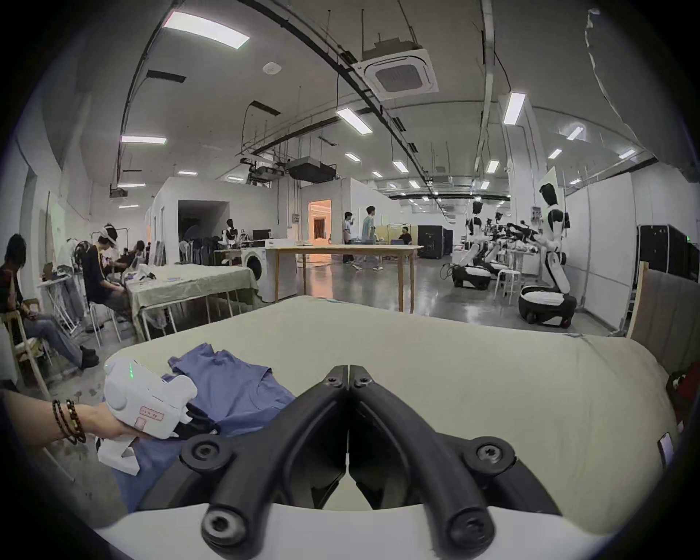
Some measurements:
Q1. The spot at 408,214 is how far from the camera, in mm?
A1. About 7953 mm.

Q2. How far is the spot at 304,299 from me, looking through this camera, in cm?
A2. Approximately 125.6 cm.

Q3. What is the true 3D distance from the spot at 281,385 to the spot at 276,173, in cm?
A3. 805.8 cm or so.

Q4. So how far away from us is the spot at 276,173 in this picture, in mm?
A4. It's about 6792 mm away.

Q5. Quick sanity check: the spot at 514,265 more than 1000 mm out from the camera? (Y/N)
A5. Y.

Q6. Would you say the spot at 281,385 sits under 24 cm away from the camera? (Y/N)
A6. N.

